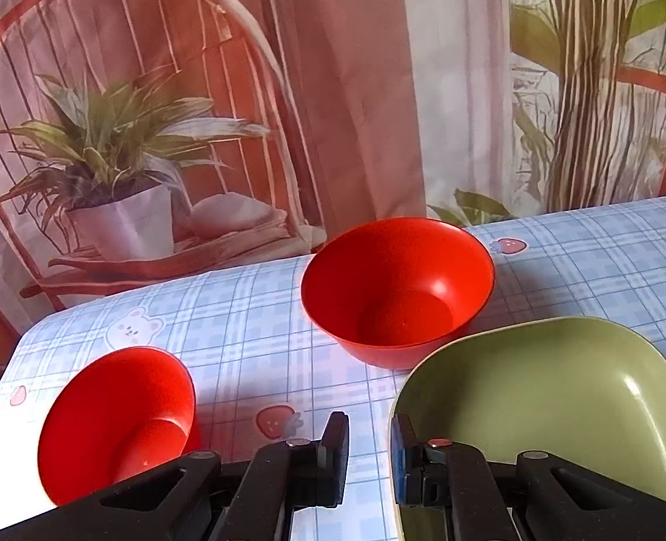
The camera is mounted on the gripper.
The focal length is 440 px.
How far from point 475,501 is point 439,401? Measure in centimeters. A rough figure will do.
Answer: 13 centimeters
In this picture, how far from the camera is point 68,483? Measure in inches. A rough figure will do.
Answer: 8 inches
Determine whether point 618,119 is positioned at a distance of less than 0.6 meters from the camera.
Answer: yes
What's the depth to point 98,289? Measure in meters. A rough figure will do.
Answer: 0.51 meters
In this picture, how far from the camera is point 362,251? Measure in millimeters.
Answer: 287 millimeters
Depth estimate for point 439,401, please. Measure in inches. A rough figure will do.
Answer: 8 inches
